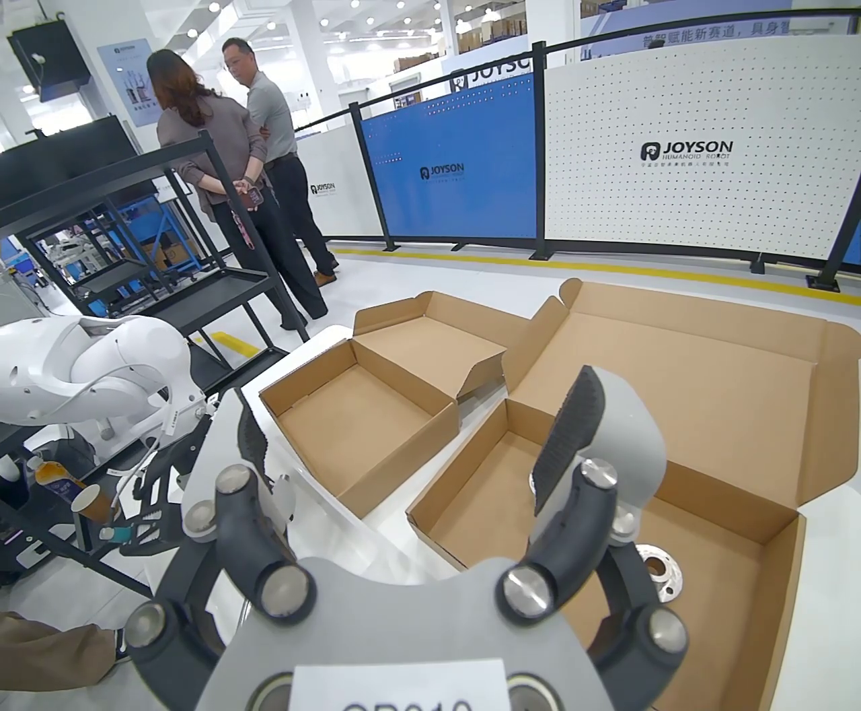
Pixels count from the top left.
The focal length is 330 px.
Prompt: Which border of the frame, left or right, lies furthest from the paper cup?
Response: Right

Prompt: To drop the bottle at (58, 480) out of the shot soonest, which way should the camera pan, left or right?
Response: Right

